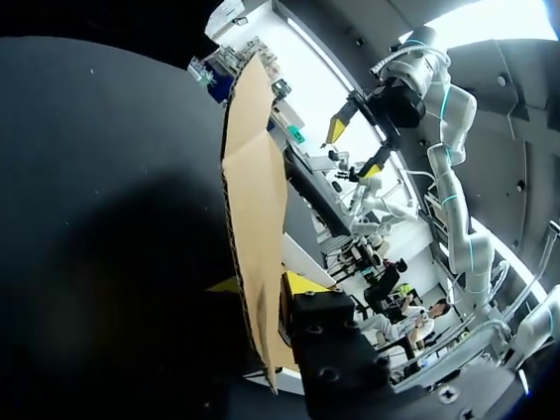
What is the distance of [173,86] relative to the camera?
0.378 m

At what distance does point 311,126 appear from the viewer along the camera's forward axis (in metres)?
4.464

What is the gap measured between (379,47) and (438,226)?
4703mm

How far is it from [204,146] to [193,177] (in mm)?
111

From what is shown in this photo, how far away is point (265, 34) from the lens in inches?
139.56

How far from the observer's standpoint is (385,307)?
292.4cm

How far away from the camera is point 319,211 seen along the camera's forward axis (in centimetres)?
144.9

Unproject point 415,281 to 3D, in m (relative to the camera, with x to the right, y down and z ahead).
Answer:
(4.058, 2.186, 5.040)

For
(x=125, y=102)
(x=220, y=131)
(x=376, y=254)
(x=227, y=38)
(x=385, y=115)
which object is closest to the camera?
(x=125, y=102)

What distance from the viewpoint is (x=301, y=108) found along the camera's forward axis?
14.146 feet

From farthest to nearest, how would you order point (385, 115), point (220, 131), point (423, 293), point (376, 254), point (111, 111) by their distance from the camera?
point (423, 293), point (376, 254), point (220, 131), point (385, 115), point (111, 111)

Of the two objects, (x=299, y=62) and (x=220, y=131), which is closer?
(x=220, y=131)

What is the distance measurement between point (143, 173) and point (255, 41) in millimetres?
5172

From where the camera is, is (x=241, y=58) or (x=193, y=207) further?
(x=241, y=58)

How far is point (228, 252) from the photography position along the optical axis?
22.5 centimetres

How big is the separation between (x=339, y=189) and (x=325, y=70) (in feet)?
8.880

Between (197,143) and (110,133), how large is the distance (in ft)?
0.568

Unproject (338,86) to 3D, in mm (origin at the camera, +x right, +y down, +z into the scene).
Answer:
(1370, -2754, 4030)

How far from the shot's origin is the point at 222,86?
3663 millimetres

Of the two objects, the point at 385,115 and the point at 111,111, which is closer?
the point at 111,111

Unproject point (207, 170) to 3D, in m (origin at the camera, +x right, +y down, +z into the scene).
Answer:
(-0.108, -0.059, 0.297)

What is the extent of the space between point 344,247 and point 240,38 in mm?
4799

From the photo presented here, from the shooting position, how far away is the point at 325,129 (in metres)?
4.475
